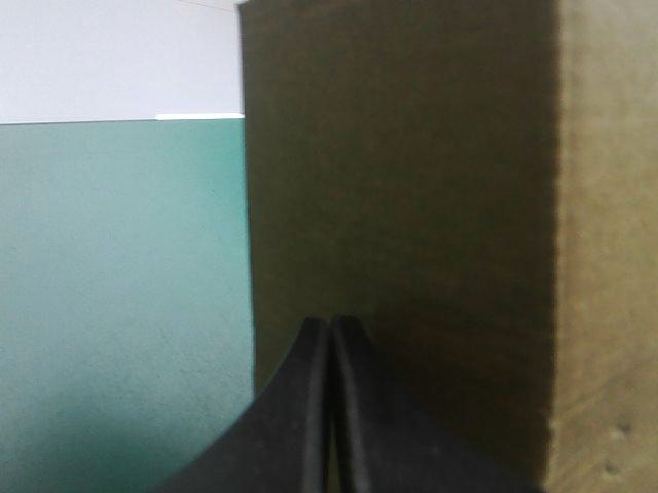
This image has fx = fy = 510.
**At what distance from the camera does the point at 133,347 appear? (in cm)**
Looks like 49.8 cm.

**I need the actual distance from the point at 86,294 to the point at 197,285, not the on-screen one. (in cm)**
12.7 cm or so.

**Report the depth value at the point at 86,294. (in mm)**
The point at 86,294 sits about 505 mm away.

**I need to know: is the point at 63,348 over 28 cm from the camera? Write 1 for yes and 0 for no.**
1

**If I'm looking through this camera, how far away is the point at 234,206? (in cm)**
73.7 cm.

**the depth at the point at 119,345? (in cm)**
The point at 119,345 sits about 49.1 cm away.

